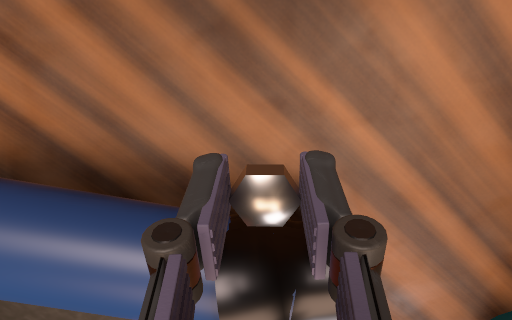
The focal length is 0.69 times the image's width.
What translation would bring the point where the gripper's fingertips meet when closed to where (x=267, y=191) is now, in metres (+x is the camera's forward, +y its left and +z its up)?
(0.002, -0.001, 0.003)

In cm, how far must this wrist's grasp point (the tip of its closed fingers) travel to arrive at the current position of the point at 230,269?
9.8

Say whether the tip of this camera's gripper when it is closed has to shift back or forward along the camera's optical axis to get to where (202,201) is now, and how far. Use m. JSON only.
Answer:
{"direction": "back", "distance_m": 0.021}

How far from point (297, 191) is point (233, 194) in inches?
1.03

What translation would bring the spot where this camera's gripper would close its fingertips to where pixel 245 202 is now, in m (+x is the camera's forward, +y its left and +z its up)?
(0.005, 0.007, -0.002)

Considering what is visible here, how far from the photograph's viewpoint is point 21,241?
0.213 metres

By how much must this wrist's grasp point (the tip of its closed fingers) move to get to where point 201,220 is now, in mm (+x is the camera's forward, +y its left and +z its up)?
(-28, 20, -4)

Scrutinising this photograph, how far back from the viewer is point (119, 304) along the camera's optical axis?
220 millimetres

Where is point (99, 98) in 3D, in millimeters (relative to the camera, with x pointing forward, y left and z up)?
(238, 104, 41)

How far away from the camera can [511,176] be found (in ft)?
0.847

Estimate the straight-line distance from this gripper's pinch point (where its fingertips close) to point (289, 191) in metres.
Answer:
0.011

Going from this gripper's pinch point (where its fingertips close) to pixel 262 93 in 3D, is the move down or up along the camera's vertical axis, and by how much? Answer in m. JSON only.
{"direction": "up", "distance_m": 0.058}

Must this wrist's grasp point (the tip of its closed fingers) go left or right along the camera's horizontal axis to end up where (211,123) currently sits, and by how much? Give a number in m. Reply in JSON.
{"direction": "left", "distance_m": 0.034}

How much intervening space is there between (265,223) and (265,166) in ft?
0.076

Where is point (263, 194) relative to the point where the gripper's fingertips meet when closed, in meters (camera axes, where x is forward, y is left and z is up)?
(0.002, 0.000, 0.001)

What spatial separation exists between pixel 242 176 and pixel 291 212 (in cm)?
2.5

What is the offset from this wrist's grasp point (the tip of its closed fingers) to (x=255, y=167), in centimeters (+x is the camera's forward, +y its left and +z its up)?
(0.8, 0.3, 1.2)

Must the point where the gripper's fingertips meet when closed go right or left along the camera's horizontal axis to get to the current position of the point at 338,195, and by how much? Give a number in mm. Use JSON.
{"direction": "right", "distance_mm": 24}

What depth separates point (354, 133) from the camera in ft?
0.803

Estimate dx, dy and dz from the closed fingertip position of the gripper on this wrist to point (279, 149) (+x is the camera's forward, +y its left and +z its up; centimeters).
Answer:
(11.8, -1.3, 2.2)
